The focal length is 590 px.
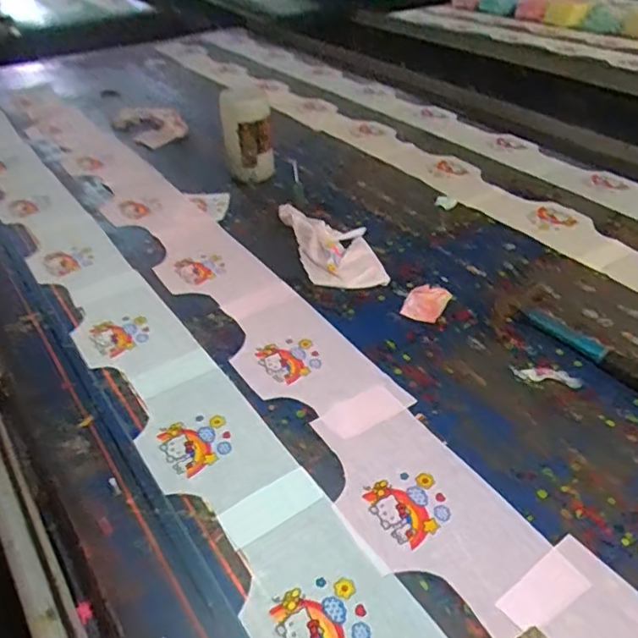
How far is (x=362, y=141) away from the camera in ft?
4.242

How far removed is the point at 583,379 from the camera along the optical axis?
72.6 cm

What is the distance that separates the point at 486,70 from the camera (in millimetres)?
1701

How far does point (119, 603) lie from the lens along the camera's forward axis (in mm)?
540

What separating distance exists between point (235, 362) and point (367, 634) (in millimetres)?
373

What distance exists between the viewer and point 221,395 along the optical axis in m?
0.720

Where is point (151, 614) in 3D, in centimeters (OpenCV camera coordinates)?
(-15.0, 26.5, 52.9)

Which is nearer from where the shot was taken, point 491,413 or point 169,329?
point 491,413

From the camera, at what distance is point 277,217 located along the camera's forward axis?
1011 millimetres

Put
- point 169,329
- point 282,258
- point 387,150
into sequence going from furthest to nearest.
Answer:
point 387,150 > point 282,258 > point 169,329

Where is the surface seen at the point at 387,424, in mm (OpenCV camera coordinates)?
(79, 121, 680)

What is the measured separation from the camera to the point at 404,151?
4.115 feet

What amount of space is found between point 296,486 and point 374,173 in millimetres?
723

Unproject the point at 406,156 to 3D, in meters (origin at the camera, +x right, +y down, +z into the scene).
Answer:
(0.183, -0.340, 1.234)

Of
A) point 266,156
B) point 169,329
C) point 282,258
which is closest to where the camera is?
point 169,329

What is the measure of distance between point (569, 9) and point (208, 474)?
2083 millimetres

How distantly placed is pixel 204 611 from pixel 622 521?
1.350 ft

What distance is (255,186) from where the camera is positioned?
1.105 metres

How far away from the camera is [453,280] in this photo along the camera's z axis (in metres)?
0.895

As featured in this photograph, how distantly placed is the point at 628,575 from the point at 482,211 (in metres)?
0.655

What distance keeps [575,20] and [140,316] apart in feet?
6.284

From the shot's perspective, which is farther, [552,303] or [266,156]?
[266,156]

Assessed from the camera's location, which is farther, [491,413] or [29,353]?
[29,353]
